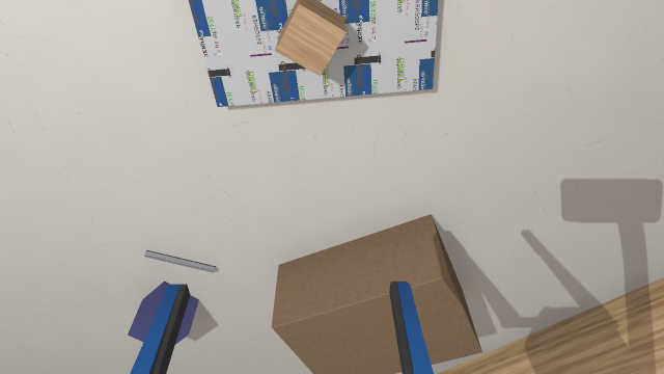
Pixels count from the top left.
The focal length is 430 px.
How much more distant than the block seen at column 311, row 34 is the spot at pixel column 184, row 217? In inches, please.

6.8 inches

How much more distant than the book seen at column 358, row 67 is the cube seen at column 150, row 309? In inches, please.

6.1 inches

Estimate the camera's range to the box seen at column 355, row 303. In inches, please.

17.0 inches

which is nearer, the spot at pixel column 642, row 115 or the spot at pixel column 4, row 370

the spot at pixel column 642, row 115

